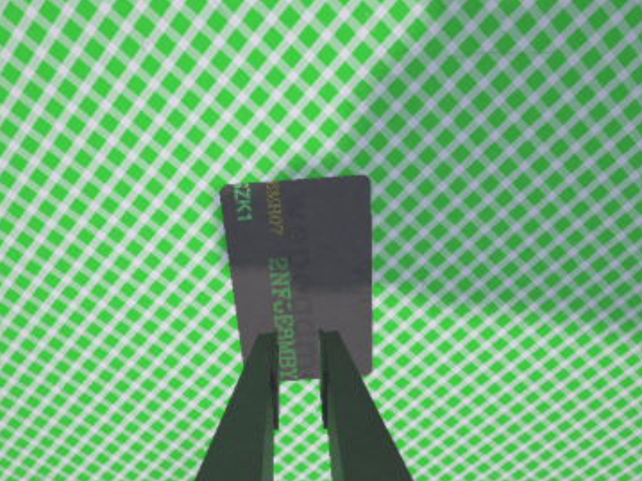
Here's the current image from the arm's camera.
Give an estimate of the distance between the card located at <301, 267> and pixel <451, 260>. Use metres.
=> Approximately 0.057 m.
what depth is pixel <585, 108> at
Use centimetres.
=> 18.6 cm from the camera.
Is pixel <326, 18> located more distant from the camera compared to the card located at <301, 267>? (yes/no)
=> No.
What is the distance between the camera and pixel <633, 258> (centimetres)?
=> Approximately 20.7 cm.
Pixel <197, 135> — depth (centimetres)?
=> I'd estimate 18.1 cm.
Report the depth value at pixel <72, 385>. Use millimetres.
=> Pixel <72, 385> sits about 214 mm away.
